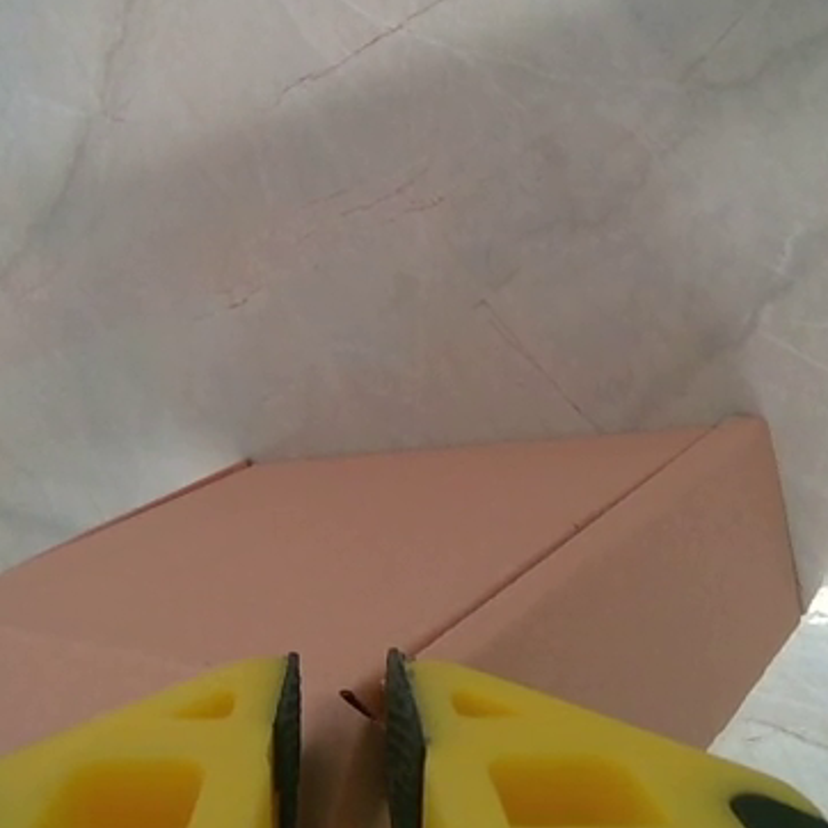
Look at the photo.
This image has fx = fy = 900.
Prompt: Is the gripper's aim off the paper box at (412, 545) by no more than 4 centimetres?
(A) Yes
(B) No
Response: (A)

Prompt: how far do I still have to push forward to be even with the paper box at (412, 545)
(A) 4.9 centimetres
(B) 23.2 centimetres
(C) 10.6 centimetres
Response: (A)

